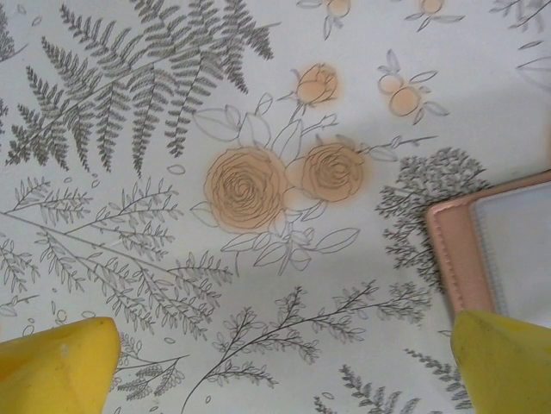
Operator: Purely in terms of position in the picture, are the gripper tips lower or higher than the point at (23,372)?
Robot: The gripper tips are higher in the picture.
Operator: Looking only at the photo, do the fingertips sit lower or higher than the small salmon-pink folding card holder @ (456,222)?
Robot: In the photo, the fingertips appear lower than the small salmon-pink folding card holder @ (456,222).
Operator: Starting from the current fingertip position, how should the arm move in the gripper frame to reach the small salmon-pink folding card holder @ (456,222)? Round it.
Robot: Travel 0.07 m to the right, 0.01 m up and 0.05 m forward.
